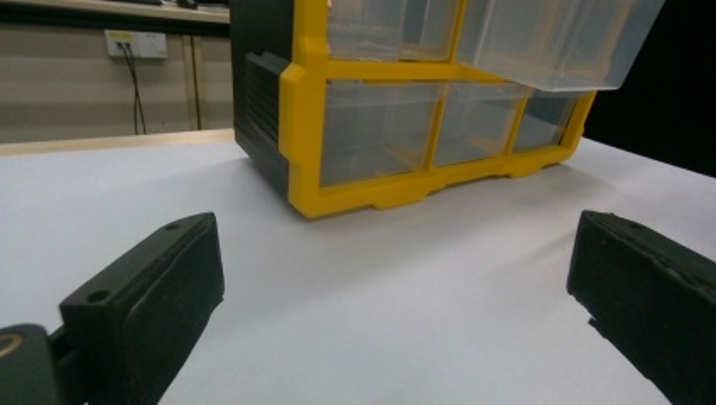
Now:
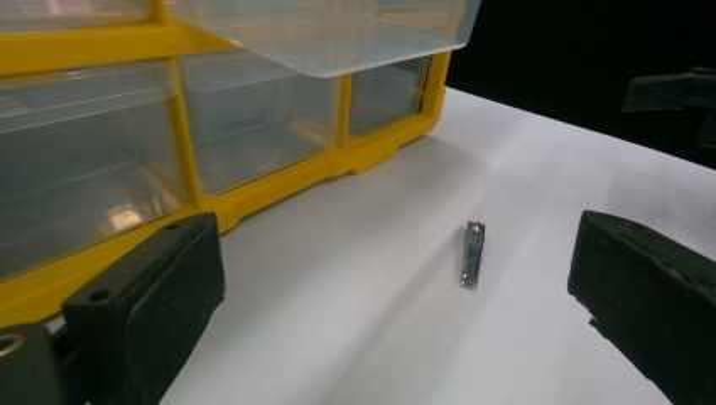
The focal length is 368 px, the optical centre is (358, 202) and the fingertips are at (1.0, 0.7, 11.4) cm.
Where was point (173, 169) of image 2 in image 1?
[416, 147]
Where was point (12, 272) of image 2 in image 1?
[326, 185]
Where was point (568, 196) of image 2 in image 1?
[690, 219]
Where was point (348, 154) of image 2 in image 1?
[510, 161]
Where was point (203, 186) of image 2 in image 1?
[431, 160]
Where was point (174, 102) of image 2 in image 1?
[440, 103]
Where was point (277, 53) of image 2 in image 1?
[516, 78]
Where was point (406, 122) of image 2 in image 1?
[549, 149]
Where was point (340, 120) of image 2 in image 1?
[509, 137]
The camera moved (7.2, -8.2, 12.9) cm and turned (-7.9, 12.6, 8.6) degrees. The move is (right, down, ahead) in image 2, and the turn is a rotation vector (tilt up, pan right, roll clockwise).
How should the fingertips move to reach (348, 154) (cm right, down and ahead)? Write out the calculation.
Same point in image 1: (510, 161)
Lens distortion: small
Corrected for the turn = (510, 161) rotated by (7.9, -12.6, -8.6) degrees = (414, 97)
Disparity in x = 414 − 348 = 66 px
Pixels from centre = 414 − 358 = 56 px
Depth = (focal length × move right − pixels from centre × move ahead) / disparity = (368 × 7.2 − 56 × 12.9) / 66 = (2649.6 − 722.4) / 66 = 1927.2 / 66 = 29.2 cm
Right of the camera = (x − centre x) × depth / focal length = (348 − 358) × 29.2 / 368 = -0.8 cm
Down from the camera = (y − centre y) × depth / focal length = (154 − 202) × 29.2 / 368 = -3.8 cm
Offset = (right, down, depth) − fingertips = (-0.8, -3.8, 29.2) − (1.0, 0.7, 11.4) = (-1.8, -4.5, 17.8) cm
Between the fingers? no
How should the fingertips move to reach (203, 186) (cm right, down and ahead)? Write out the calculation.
Same point in image 1: (431, 160)
Lens distortion: small
Corrected for the turn = (431, 160) rotated by (7.9, -12.6, -8.6) degrees = (339, 104)
Disparity in x = 339 − 203 = 136 px
Pixels from centre = 339 − 358 = -19 px
Depth = (focal length × move right − pixels from centre × move ahead) / disparity = (368 × 7.2 − (-19) × 12.9) / 136 = (2649.6 − (-245.1)) / 136 = 2894.7 / 136 = 21.3 cm
Right of the camera = (x − centre x) × depth / focal length = (203 − 358) × 21.3 / 368 = -9.0 cm
Down from the camera = (y − centre y) × depth / focal length = (186 − 202) × 21.3 / 368 = -0.9 cm
Offset = (right, down, depth) − fingertips = (-9.0, -0.9, 21.3) − (1.0, 0.7, 11.4) = (-10.0, -1.6, 9.9) cm
Between the fingers? no
